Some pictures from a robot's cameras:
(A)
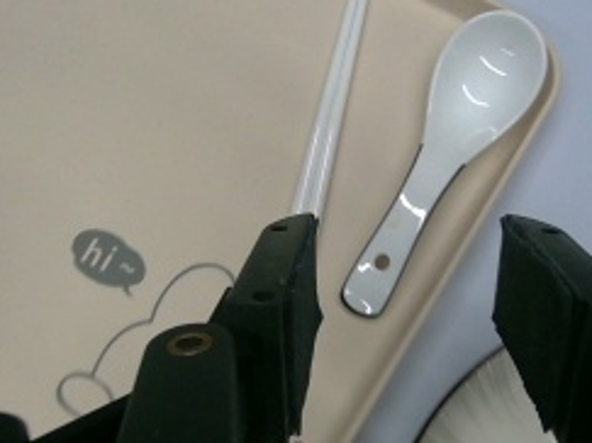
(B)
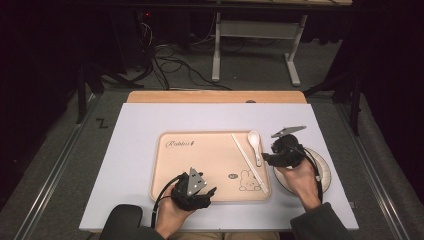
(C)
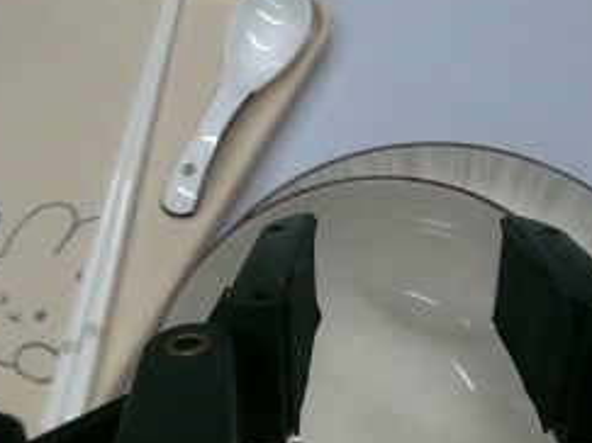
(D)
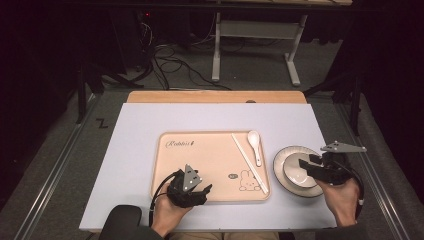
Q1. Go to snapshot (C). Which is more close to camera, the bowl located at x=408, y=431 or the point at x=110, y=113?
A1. I'd say the bowl located at x=408, y=431.

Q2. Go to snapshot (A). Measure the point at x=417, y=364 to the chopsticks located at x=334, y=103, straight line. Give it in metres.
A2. The distance is about 0.11 m.

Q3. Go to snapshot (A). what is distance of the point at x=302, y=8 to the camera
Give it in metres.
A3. About 0.24 m.

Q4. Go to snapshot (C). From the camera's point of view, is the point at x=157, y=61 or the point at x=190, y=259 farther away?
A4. Looks like the point at x=157, y=61.

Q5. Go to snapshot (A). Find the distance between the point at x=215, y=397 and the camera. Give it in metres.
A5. Around 0.06 m.

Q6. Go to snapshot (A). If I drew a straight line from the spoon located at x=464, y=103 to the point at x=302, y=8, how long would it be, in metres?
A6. Close to 0.09 m.

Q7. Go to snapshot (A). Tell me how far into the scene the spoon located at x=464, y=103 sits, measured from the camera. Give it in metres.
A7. Depth: 0.21 m.

